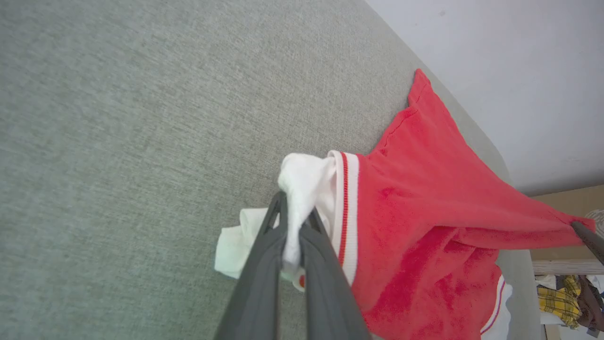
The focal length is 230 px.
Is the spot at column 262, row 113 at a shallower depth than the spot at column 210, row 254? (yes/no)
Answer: no
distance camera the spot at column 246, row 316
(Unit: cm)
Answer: 5.5
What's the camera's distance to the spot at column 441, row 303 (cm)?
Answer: 20.6
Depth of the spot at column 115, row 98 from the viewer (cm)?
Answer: 10.5
